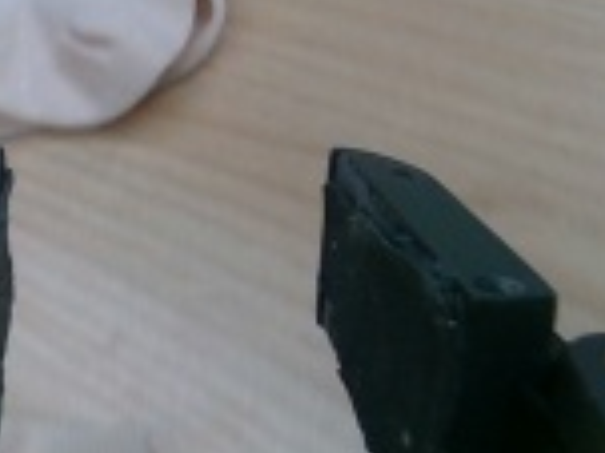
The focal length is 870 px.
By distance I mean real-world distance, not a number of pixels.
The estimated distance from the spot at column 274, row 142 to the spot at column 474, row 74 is 2 in.
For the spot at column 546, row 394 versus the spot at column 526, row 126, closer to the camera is the spot at column 546, row 394.
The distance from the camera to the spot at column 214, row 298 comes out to 7 in.
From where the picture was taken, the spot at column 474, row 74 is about 9 in away.
